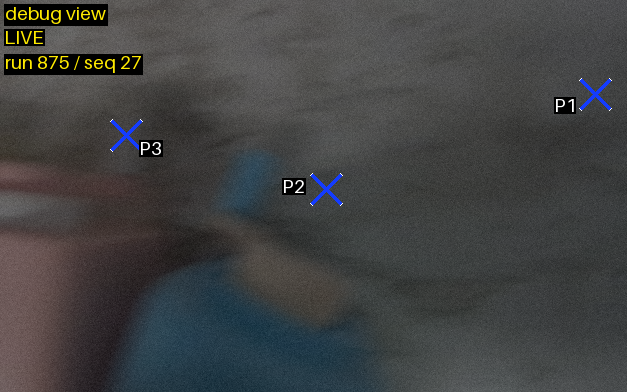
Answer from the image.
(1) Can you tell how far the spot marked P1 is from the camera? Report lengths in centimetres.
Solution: 17.7
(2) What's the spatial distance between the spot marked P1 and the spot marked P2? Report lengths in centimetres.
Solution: 8.4
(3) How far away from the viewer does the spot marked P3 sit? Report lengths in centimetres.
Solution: 17.7
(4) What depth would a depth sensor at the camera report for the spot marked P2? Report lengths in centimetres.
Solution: 18.0
